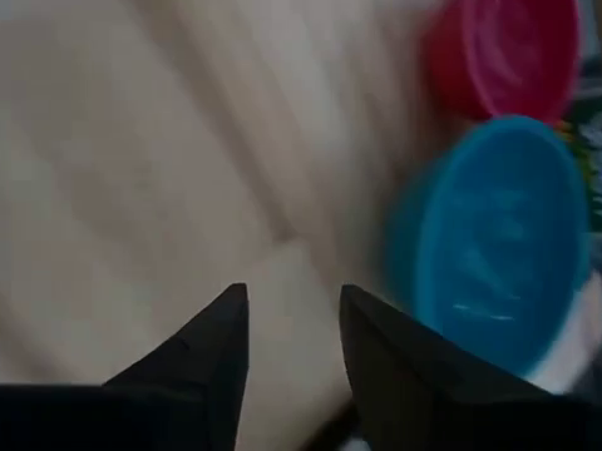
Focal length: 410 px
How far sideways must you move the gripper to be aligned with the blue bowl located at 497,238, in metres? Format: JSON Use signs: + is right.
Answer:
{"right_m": 0.161}
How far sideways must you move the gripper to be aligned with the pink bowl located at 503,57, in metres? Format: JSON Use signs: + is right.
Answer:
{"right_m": 0.157}
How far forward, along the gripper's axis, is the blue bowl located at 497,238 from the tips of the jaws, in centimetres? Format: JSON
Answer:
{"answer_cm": 17.0}
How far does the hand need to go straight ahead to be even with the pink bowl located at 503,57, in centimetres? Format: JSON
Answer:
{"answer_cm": 19.9}
